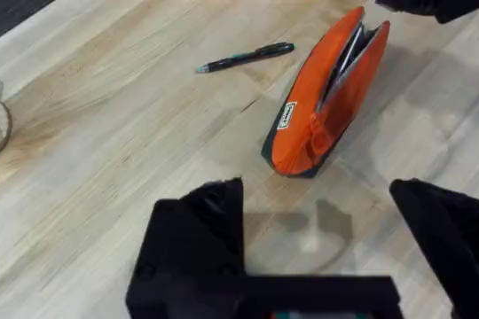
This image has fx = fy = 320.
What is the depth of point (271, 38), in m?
0.475
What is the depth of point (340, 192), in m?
0.420
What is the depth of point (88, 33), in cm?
46.2
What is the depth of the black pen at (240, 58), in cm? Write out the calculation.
Real size ~ 14.2 cm
Opposite edges: (197, 69), (293, 45)
Size in the image = sqrt((293 - 197)**2 + (69 - 45)**2) = 99 px
Depth = focal length * real size / size in the image = 320 * 14.2 / 99 = 45.9 cm
